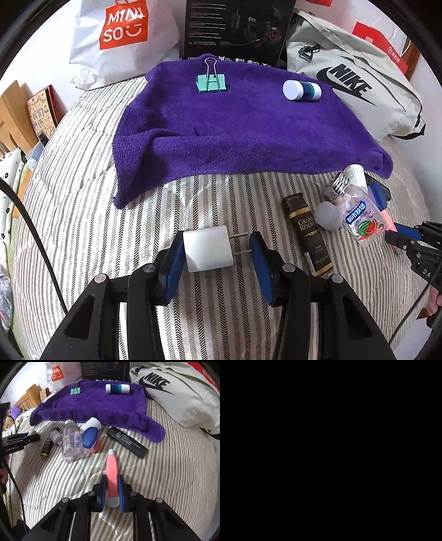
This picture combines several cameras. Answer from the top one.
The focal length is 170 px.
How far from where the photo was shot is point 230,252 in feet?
0.33

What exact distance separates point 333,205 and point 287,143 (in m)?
0.07

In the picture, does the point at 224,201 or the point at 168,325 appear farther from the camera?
the point at 224,201

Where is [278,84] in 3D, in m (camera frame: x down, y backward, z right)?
(-0.198, -0.252, 0.110)

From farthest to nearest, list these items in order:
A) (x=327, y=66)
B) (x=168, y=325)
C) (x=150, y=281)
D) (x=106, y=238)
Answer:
(x=327, y=66) → (x=106, y=238) → (x=168, y=325) → (x=150, y=281)

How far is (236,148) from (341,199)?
11.4 cm

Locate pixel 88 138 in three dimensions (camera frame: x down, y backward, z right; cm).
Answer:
(-7.0, -16.6, -17.0)

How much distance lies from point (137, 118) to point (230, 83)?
182mm

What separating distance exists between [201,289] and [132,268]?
0.05 m

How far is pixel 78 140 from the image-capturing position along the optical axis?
164 millimetres

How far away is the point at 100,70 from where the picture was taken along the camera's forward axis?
0.19 metres

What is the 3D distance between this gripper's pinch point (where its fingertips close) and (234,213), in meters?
0.02

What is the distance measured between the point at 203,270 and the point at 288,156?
0.12 meters

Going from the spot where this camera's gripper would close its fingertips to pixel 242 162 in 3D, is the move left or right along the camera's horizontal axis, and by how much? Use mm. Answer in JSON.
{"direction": "right", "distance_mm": 21}

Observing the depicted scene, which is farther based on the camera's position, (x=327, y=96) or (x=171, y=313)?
(x=327, y=96)

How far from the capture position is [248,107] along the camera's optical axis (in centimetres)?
20.7

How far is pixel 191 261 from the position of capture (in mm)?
98

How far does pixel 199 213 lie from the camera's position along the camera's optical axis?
13.5 cm

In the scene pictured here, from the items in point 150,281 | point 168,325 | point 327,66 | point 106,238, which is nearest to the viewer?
point 150,281

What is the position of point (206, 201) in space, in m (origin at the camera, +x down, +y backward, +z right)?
(0.008, -0.141, -0.010)

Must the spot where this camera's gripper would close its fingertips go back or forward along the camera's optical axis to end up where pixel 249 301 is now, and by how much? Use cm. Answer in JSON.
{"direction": "back", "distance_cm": 2.7}

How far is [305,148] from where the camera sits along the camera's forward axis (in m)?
0.14

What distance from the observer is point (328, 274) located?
0.378ft

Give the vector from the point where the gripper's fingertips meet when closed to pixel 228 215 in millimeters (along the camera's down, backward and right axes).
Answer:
(-16, -6, 8)

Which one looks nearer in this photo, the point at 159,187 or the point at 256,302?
the point at 256,302

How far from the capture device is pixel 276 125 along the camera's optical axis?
194 millimetres

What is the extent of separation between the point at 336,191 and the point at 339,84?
10.87 inches
